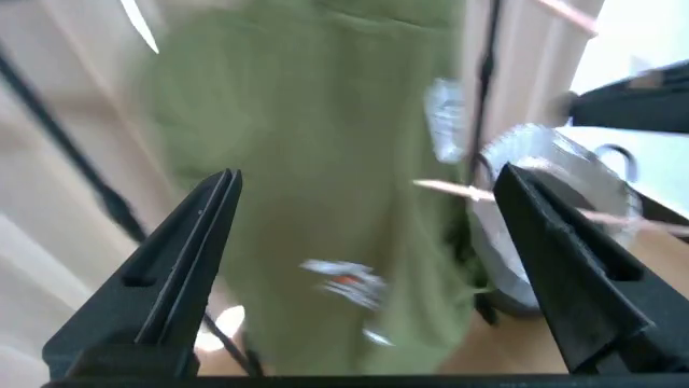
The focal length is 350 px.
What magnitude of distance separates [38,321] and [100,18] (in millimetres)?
779

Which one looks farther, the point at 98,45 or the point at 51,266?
the point at 51,266

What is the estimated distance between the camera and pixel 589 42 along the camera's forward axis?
1052 millimetres

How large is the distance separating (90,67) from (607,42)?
1.365 metres

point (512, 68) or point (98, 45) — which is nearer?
point (98, 45)

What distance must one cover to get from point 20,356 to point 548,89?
5.539 ft

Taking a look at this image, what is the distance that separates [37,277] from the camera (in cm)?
77.8

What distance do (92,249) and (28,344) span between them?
0.364 meters

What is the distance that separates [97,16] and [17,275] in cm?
60.4

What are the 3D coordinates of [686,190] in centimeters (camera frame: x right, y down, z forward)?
(119.7, -0.8, 120.3)

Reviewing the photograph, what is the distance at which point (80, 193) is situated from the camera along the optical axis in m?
0.693

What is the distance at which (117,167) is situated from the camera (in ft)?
2.288

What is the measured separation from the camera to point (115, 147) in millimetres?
668

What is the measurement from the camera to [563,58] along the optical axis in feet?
3.435

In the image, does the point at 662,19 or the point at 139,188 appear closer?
the point at 139,188

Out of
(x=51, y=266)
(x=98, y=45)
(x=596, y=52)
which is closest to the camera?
(x=98, y=45)

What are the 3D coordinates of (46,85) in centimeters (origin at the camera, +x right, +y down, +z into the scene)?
(-47.6, -17.3, 56.1)

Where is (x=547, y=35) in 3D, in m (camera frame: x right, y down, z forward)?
(0.570, -0.436, 0.960)

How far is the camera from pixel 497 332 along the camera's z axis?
1.082 m

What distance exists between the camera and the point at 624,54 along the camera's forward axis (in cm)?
111.7

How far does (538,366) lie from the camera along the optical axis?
1006mm

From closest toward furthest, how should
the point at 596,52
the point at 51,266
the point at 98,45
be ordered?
the point at 98,45 < the point at 51,266 < the point at 596,52

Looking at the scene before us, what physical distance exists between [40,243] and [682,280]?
74.74 inches
